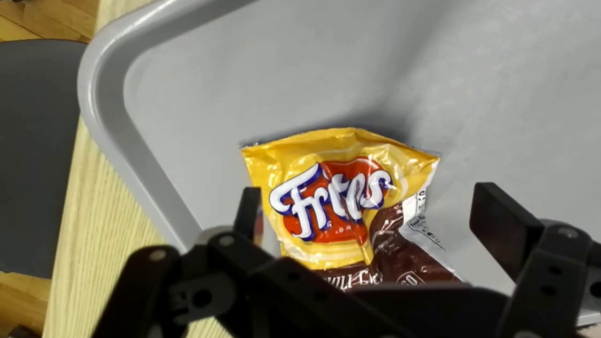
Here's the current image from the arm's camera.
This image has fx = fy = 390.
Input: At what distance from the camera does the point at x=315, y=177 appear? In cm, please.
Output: approximately 23.3 centimeters
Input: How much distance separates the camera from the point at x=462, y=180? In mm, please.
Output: approximately 250 millimeters
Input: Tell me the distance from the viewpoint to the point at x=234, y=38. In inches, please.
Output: approximately 8.4 inches
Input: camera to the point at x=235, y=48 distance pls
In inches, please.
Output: approximately 8.6 inches
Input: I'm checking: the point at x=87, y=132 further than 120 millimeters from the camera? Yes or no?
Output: yes
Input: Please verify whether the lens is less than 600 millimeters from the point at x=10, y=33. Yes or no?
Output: no
